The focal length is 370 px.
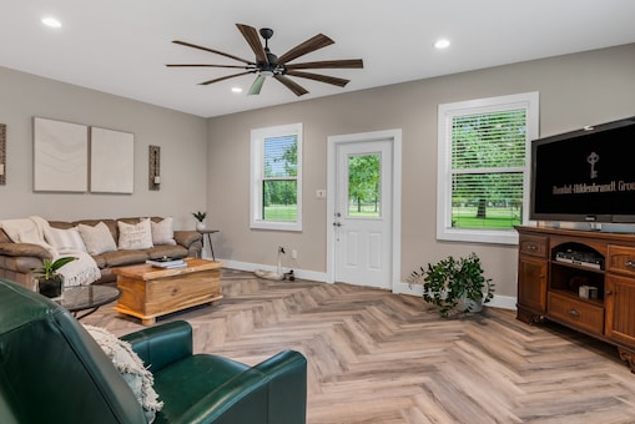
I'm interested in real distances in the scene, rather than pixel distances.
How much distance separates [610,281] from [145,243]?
507 centimetres

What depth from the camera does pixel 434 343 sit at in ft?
9.87

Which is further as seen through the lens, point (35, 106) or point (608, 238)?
point (35, 106)

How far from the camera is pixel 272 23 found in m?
3.07

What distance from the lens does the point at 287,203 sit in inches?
224

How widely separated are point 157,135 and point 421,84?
4.01 meters

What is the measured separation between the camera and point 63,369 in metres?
0.72

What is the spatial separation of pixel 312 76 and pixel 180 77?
2.07 m

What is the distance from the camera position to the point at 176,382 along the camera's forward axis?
1.47 metres

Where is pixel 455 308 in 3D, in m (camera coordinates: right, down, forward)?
(1.49, 1.04, 3.92)

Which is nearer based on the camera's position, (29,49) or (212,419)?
(212,419)

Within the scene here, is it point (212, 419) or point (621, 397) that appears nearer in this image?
point (212, 419)

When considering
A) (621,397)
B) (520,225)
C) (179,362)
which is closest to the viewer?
(179,362)

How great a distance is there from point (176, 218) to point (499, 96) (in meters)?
5.00

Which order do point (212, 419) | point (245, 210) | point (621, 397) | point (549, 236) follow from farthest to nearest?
point (245, 210) → point (549, 236) → point (621, 397) → point (212, 419)

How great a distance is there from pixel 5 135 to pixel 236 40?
9.83 ft

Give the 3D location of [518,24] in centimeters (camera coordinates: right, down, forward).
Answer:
(168, -157, 304)

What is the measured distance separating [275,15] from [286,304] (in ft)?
9.33

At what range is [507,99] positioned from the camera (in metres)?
3.88

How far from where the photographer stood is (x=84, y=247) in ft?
14.5

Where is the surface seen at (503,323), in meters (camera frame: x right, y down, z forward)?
(1.77, 1.06, 3.48)

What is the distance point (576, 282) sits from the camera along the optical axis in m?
3.25

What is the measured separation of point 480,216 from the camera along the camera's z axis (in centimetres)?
413
